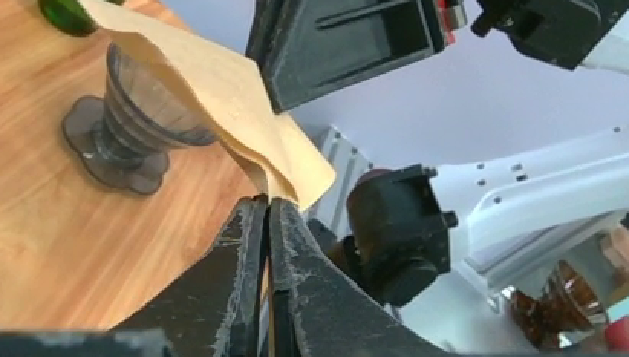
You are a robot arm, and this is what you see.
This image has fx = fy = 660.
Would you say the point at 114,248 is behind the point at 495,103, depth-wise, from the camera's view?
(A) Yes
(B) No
(B)

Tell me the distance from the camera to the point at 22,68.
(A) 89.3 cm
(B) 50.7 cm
(B)

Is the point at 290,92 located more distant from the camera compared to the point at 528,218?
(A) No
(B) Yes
(A)

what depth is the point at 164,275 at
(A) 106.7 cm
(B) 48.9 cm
(B)

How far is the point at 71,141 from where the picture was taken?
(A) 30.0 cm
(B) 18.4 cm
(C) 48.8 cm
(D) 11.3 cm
(C)

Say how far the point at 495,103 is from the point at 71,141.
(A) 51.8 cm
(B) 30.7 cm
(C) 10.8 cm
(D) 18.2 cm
(A)

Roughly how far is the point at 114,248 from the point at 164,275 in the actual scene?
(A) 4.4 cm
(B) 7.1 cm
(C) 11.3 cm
(A)

